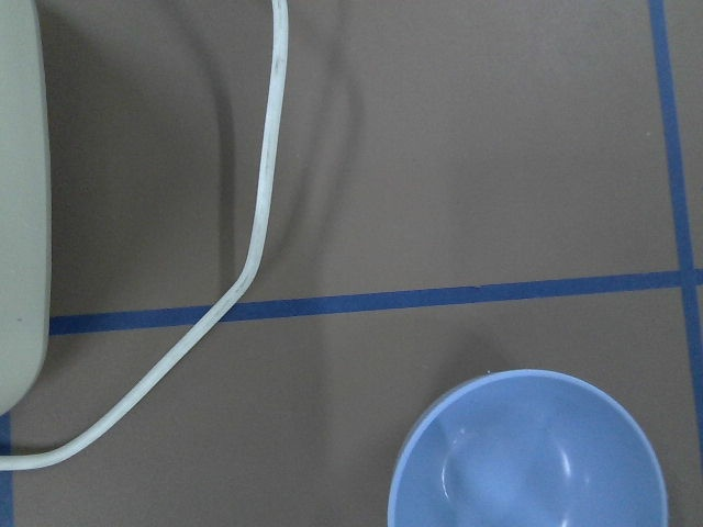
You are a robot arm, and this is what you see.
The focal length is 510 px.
Depth to the point at (651, 189), please.
[A] 11.6 inches
[B] 24.5 inches
[C] 35.6 inches
[D] 16.8 inches
[A]
What's the distance to the point at (357, 98) from the camera position?
[A] 17.7 inches
[B] 6.8 inches
[C] 11.0 inches
[D] 4.2 inches
[C]
How far do you reckon the point at (357, 98) is from the point at (644, 85)?
[A] 13.7 inches
[B] 6.7 inches
[B]
Give me the depth of the point at (194, 178).
[A] 20.9 inches
[B] 10.2 inches
[B]
please estimate depth for the point at (674, 20)
[A] 6.6 inches
[B] 11.8 inches
[B]
Tell me if the point at (272, 170) is nearer to the camera than 26 inches.
[A] Yes
[B] No
[A]
Say the depth of the point at (644, 85).
[A] 11.7 inches
[B] 18.6 inches
[A]
Give the 3D distance separating the point at (272, 170) and the point at (651, 189).
[A] 8.5 inches
[B] 17.2 inches
[A]
